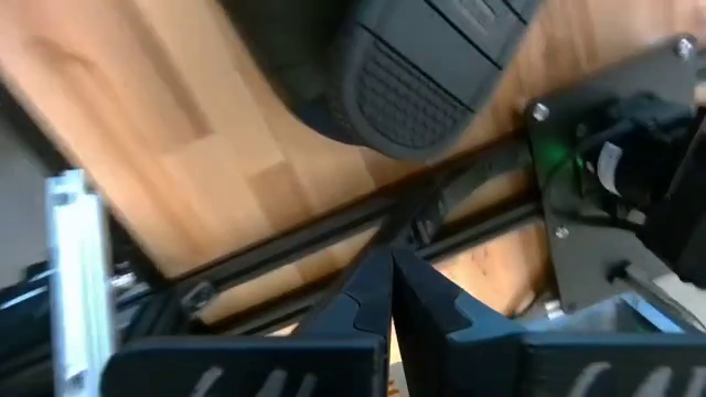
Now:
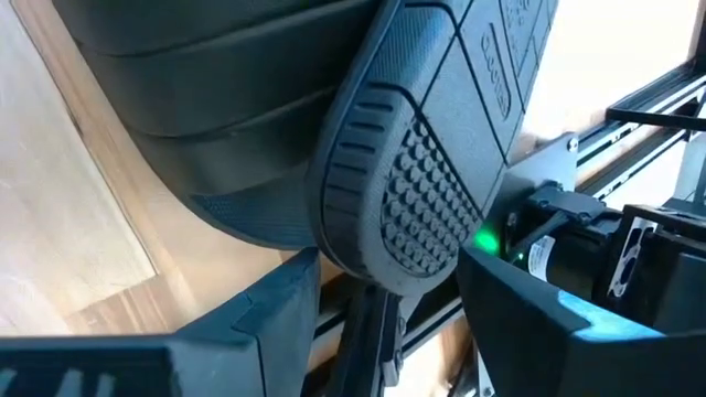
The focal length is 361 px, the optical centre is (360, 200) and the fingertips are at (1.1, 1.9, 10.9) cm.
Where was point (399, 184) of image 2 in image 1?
[369, 81]
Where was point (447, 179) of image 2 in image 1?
[418, 80]
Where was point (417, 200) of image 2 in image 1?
[387, 92]
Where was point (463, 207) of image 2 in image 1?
[444, 99]
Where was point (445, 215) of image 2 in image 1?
[421, 105]
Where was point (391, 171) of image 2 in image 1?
[360, 73]
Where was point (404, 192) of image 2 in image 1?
[374, 86]
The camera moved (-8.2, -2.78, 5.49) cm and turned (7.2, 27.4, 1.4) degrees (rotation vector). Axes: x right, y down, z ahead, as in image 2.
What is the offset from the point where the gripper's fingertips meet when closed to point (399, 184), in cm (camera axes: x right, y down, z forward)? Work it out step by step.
Same point in image 1: (369, 81)
Lens distortion: small
Without the rotation = (369, 81) rotated by (-7.2, -27.4, -1.4) degrees = (184, 122)
Shift in x = 184 - 399 = -215 px
Pixels from centre = 184 - 360 = -176 px
Depth = (focal length * move right - pixels from centre * move ahead) / shift = (361 * (-8.2) - (-176) * 5.49) / (-215) = (-2960.2 - (-966.24)) / (-215) = -1993.96 / (-215) = 9.3 cm
Right of the camera = (x - centre x) * depth / focal length = (399 - 360) * 9.3 / 361 = 1.0 cm
Down from the camera = (y - centre y) * depth / focal length = (184 - 200) * 9.3 / 361 = -0.4 cm
Offset = (right, down, depth) - fingertips = (1.0, -0.4, 9.3) - (1.1, 1.9, 10.9) = (-0.1, -2.3, -1.6) cm
Would closing now pinch that exact spot? no
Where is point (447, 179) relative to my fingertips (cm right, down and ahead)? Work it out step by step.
Same point in image 1: (418, 80)
Lens distortion: small
Without the rotation = (418, 80) rotated by (-7.2, -27.4, -1.4) degrees = (239, 126)
Shift in x = 239 - 447 = -208 px
Pixels from centre = 239 - 360 = -121 px
Depth = (focal length * move right - pixels from centre * move ahead) / shift = (361 * (-8.2) - (-121) * 5.49) / (-208) = (-2960.2 - (-664.29)) / (-208) = -2295.91 / (-208) = 11.0 cm
Right of the camera = (x - centre x) * depth / focal length = (447 - 360) * 11.0 / 361 = 2.7 cm
Down from the camera = (y - centre y) * depth / focal length = (179 - 200) * 11.0 / 361 = -0.6 cm
Offset = (right, down, depth) - fingertips = (2.7, -0.6, 11.0) - (1.1, 1.9, 10.9) = (1.6, -2.5, 0.1) cm
Would closing now pinch that exact spot? no
